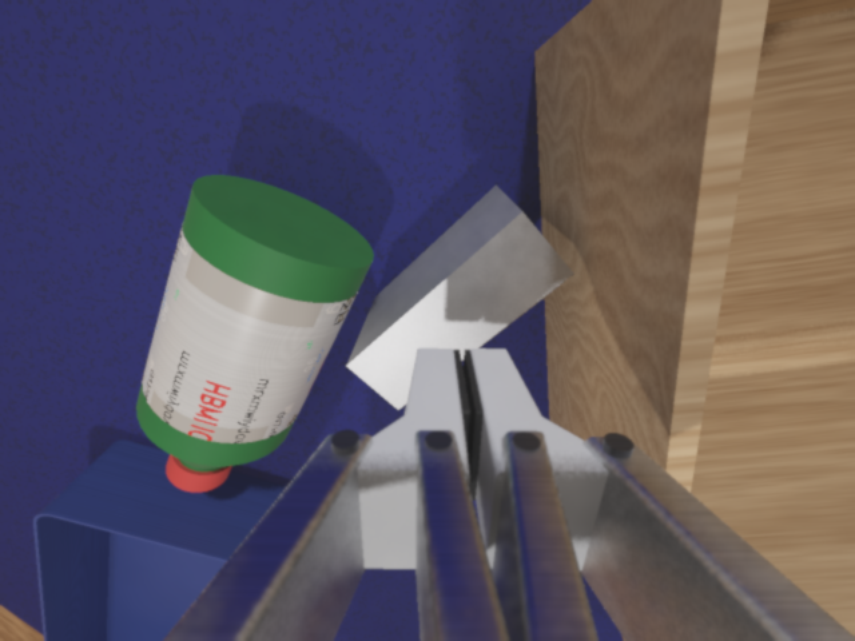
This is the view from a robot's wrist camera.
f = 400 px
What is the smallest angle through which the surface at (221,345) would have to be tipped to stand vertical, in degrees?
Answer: 90 degrees
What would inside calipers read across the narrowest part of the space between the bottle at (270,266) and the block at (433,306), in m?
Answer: 0.008 meters
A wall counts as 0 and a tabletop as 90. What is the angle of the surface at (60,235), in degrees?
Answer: 90 degrees
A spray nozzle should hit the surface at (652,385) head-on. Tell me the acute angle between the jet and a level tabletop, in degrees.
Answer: 0 degrees
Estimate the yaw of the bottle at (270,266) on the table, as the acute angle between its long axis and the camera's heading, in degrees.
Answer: 23 degrees
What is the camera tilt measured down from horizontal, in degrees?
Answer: 65 degrees
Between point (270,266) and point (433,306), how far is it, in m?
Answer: 0.053 meters
